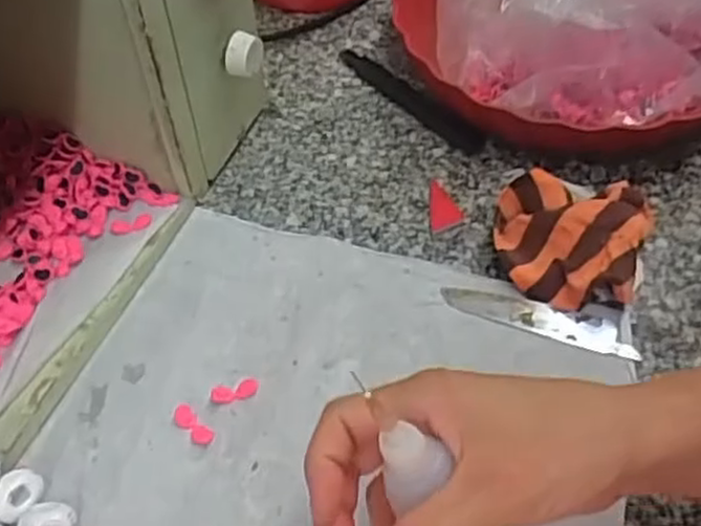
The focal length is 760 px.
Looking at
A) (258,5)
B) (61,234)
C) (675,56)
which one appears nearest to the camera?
(61,234)

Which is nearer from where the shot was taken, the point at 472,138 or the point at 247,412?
the point at 247,412

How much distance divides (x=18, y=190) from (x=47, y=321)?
3.90 inches

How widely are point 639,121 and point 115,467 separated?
35.1 centimetres

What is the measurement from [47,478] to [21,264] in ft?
0.415

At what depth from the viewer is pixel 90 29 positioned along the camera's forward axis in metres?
0.430

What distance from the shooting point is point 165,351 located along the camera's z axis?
40.9 centimetres

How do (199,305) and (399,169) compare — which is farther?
(399,169)

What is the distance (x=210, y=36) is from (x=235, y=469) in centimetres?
24.7

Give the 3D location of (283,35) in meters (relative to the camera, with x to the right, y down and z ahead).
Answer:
(-0.052, -0.177, 0.587)

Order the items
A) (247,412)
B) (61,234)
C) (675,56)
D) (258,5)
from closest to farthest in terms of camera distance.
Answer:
1. (247,412)
2. (61,234)
3. (675,56)
4. (258,5)

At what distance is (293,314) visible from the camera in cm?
42.6

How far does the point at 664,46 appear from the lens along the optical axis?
474 millimetres

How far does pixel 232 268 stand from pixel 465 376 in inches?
7.86

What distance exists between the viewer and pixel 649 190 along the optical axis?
0.482 m

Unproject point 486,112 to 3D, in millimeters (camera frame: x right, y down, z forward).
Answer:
(83, -92, 469)

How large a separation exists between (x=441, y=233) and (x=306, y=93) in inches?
6.29

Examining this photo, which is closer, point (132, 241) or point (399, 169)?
point (132, 241)

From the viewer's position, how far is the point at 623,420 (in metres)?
0.277

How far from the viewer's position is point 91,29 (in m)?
0.430

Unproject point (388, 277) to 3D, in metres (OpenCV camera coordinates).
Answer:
(0.022, 0.008, 0.441)

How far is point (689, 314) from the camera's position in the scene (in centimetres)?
42.5

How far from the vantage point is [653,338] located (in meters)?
0.416
